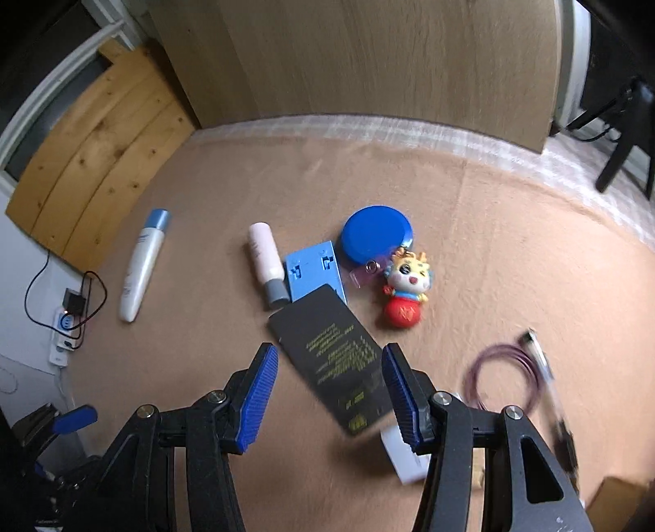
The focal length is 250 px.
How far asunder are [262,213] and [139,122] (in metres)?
0.40

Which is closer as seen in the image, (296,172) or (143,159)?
(296,172)

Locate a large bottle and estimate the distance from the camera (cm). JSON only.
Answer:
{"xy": [144, 266], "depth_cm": 23.6}

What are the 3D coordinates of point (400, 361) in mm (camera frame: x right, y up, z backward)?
(29, -32, -97)

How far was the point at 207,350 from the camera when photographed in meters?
0.19

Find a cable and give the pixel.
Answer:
(504, 377)

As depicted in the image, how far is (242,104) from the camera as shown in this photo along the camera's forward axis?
30.7 centimetres

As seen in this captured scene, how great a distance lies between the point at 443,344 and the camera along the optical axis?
0.14 meters

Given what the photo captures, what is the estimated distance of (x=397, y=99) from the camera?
0.21 m

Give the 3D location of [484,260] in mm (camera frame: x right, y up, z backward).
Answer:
(108, 16, -150)

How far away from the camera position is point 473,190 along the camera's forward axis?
0.17 meters

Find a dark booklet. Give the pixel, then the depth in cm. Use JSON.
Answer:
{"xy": [336, 360], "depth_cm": 15.4}

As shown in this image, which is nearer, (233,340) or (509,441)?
(509,441)

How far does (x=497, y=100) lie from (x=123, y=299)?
0.45m

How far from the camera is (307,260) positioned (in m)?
0.18

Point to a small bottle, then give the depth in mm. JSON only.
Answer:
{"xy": [266, 262], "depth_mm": 181}

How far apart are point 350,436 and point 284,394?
52 mm

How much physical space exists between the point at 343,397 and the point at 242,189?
23.0 centimetres

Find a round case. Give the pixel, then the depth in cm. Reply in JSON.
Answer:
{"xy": [377, 240], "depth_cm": 16.4}

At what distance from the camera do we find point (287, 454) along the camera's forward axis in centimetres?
14.0

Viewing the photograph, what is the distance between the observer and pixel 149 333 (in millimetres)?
219

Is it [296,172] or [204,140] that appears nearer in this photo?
[296,172]

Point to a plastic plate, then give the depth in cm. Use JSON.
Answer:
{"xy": [313, 270], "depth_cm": 17.8}
